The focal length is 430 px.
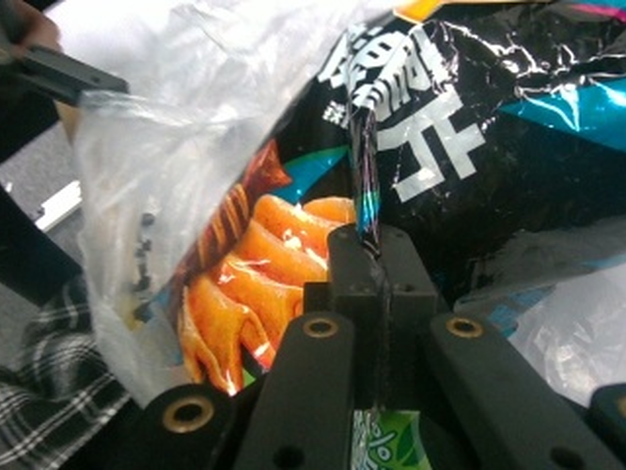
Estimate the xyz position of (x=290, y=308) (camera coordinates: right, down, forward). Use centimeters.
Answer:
(-0.6, 2.0, 11.9)

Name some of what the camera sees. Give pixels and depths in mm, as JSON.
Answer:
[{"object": "crisp packet", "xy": [540, 126], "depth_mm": 94}]

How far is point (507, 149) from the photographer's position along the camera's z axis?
98mm

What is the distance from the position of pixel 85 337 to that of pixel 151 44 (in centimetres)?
22.9

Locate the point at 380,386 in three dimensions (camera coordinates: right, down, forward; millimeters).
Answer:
(13, 29, 80)

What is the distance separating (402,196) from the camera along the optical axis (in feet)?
0.36

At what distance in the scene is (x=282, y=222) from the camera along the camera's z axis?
0.441 feet

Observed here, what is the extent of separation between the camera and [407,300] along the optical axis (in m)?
0.08

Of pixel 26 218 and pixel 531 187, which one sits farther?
pixel 26 218

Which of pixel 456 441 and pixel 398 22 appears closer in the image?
pixel 456 441

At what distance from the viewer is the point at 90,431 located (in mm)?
257

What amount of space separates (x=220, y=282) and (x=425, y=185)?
0.232ft

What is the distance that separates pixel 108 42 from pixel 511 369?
0.38 m

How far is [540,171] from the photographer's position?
0.319 ft

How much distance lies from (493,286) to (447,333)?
0.06 metres

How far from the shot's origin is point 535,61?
95 millimetres

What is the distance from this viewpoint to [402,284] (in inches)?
3.12

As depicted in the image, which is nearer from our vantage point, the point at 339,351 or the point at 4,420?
the point at 339,351
